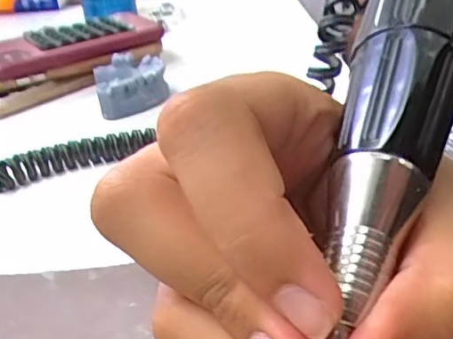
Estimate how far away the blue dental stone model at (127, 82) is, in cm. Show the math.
Edges: (95, 86), (169, 87)
Physical size ≈ 5.5 cm
Size in the image = √((169 − 95)² + (87 − 86)²) = 74 px
Focal length ≈ 580 px
Distance = focal length × physical size / size in the image = 580 × 5.5 / 74 = 43.1 cm
